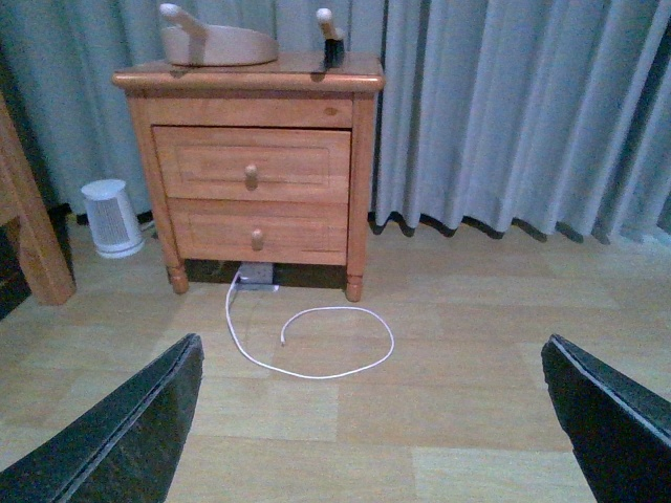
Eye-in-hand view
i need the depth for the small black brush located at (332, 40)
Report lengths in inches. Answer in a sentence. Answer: The estimated depth of the small black brush located at (332, 40) from the camera is 33.6 in.
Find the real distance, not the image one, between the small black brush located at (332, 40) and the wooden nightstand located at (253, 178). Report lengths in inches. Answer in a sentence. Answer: The real-world distance between the small black brush located at (332, 40) and the wooden nightstand located at (253, 178) is approximately 13.1 in.
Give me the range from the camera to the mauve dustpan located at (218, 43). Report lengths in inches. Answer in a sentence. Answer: Along the camera's viewing axis, the mauve dustpan located at (218, 43) is 30.1 in out.
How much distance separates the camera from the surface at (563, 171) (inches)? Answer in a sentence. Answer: The picture puts the surface at (563, 171) at a depth of 39.3 in.
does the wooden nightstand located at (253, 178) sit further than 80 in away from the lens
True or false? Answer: False
